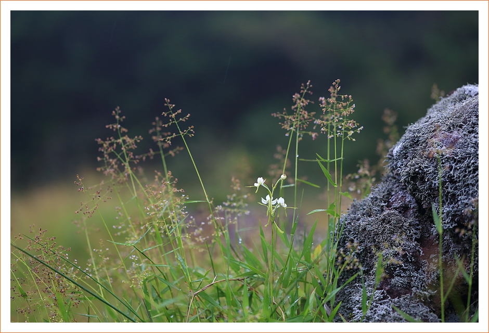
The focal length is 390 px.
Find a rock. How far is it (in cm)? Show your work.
Location: (413, 218)
Opposite edges: (386, 320), (463, 87)
Apparent size = √((463 - 386)² + (320 - 87)²) = 245 px
Actual size ≈ 30.5 cm
Distance = focal length × actual size / apparent size = 390 × 30.5 / 245 = 48.6 cm
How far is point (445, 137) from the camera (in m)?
0.480
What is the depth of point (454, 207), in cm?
45.5
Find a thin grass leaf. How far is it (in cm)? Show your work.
Location: (74, 283)
Opposite edges: (10, 244), (135, 321)
Apparent size = √((135 - 10)² + (321 - 244)²) = 147 px
Actual size ≈ 17.4 cm
Distance = focal length × actual size / apparent size = 390 × 17.4 / 147 = 46.2 cm
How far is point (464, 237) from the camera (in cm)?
44.7
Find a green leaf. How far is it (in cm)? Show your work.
Location: (264, 244)
Opposite edges: (260, 223), (267, 265)
Apparent size = √((267 - 260)² + (265 - 223)²) = 43 px
Actual size ≈ 5.7 cm
Distance = focal length × actual size / apparent size = 390 × 5.7 / 43 = 51.7 cm
